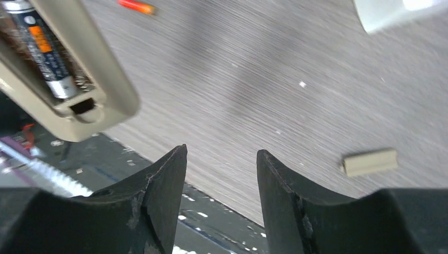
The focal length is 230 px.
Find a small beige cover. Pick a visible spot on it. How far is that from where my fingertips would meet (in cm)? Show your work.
Where the fingertips would meet: pixel (220, 153), depth ≈ 14.9 cm
Small beige cover: pixel (369, 161), depth ≈ 26.3 cm
Ahead = object depth − fingertip depth = 26.3 − 14.9 = 11.4 cm
Right of the fingertips ≈ 17.0 cm
Down from the fingertips ≈ 2.2 cm
Distance = √(ahead² + right² + down²) = √(11.4² + 17.0² + 2.2²) = 20.6 cm
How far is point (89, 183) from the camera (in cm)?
36.0
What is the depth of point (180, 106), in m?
0.297
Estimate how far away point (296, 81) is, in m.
0.260
